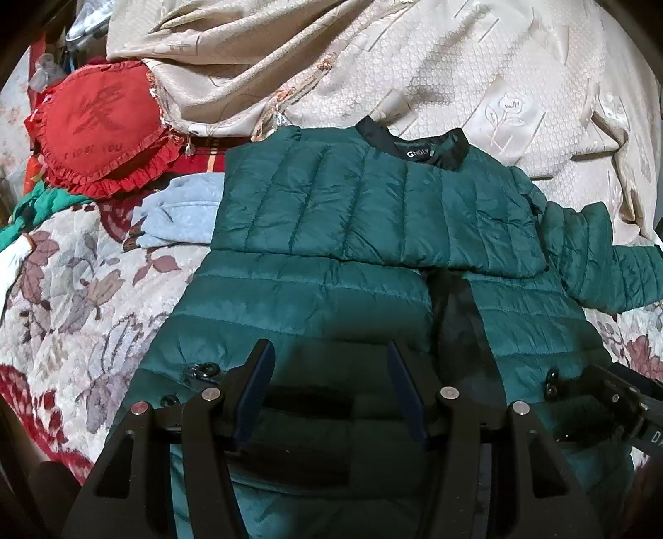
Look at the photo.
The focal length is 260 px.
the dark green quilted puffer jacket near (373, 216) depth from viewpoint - 0.24 metres
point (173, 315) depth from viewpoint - 0.17 metres
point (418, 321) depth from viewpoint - 0.18 metres
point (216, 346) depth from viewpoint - 0.16 metres
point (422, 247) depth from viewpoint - 0.22 metres
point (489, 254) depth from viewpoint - 0.23 metres
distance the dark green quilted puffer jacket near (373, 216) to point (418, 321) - 0.11 metres
